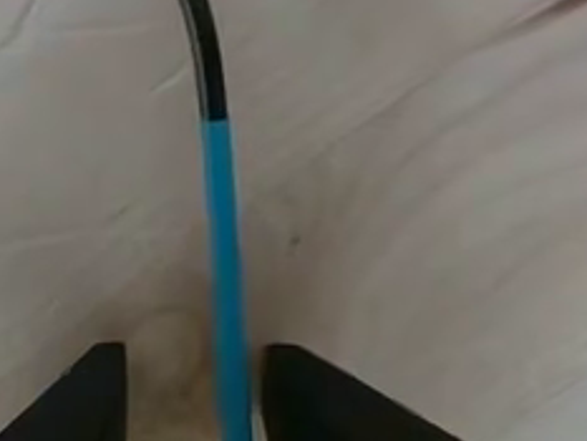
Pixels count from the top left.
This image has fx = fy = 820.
**How far does the camera sit from the point at (x=207, y=356)?
1. 113 millimetres
2. 40 millimetres
3. 67 millimetres
4. 24 millimetres**
1

**What distance is the point at (x=280, y=157) from the camera at?
1. 178 millimetres
2. 286 millimetres
3. 110 millimetres**
3

**what is distance of the point at (x=220, y=343) to the camera
1. 325 millimetres
2. 191 millimetres
3. 112 millimetres
4. 554 millimetres**
3

**I want to know how far the point at (x=447, y=255) is from the camera.
1. 63 millimetres
2. 33 millimetres
3. 117 millimetres
4. 219 millimetres**
3

**Depth to the point at (x=240, y=328), please.
1. 217 millimetres
2. 113 millimetres**
2

**What is the depth value of the point at (x=278, y=175)?
1. 70 millimetres
2. 111 millimetres**
2

